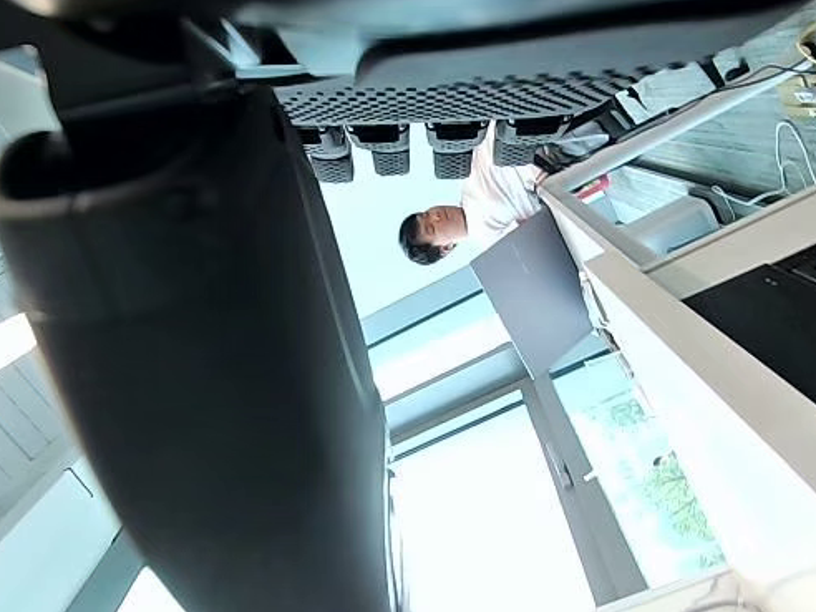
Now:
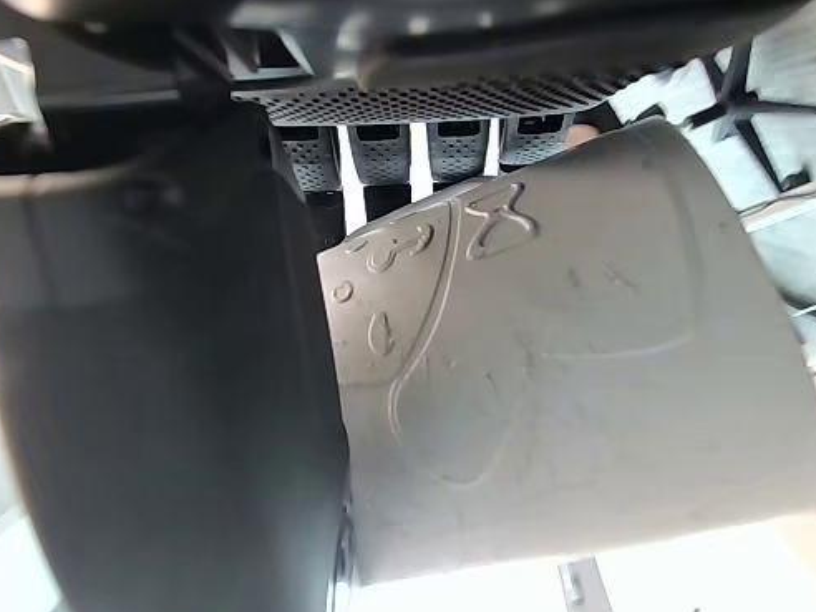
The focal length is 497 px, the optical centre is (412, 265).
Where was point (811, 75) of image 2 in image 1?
out of view
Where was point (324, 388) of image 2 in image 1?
on the gripper
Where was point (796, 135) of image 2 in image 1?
hidden
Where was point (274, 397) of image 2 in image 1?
on the gripper
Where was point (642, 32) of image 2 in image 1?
on the gripper
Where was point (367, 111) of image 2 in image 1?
on the gripper
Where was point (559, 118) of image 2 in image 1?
on the gripper
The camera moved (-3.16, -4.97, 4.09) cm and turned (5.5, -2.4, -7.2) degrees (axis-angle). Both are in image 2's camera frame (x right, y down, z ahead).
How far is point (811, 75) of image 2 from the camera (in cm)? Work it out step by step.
Same point in image 1: out of view, so can't triangulate
Depth by eye ≈ 121.1 cm
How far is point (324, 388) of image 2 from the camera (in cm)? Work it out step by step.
Same point in image 1: it moves with the camera, so can't triangulate
Depth by eye ≈ 6.5 cm
